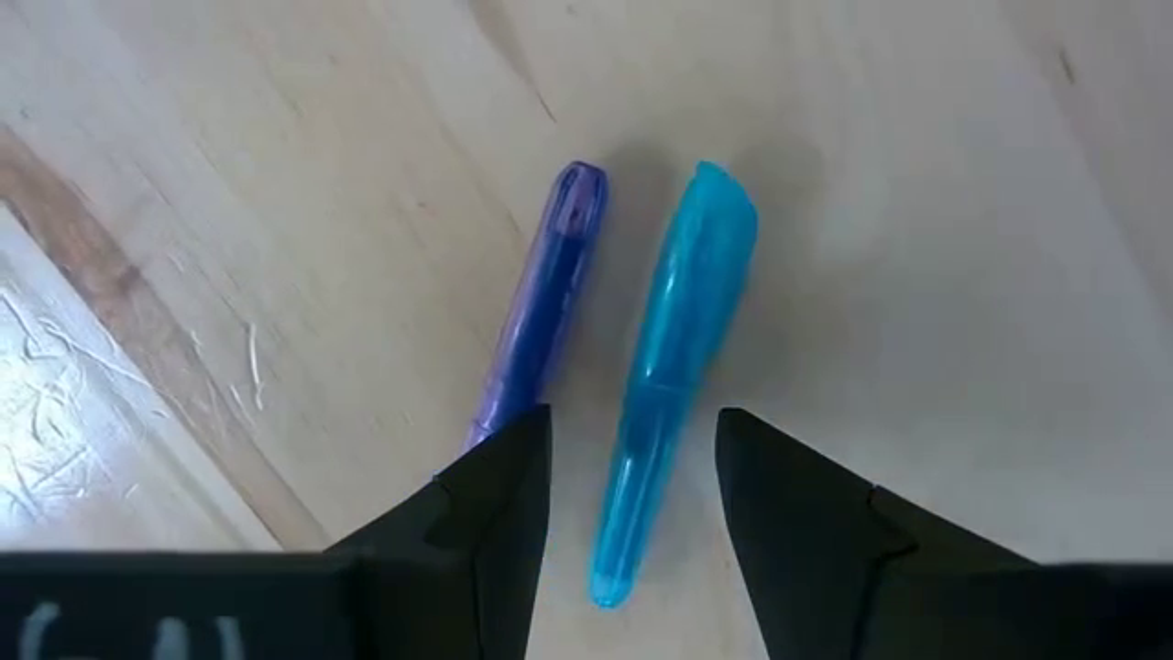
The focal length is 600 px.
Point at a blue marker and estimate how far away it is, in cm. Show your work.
Pixel: (669, 374)
Endpoints: (600, 605), (731, 175)
Span in pixels = sqrt((731 - 600)**2 + (605 - 175)**2) = 450 px
Actual span ~ 9.1 cm
Depth = focal length * actual span / span in pixels = 600 * 9.1 / 450 = 12.1 cm
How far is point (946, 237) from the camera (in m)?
0.108
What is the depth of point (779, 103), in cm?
10.6
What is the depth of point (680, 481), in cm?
12.4
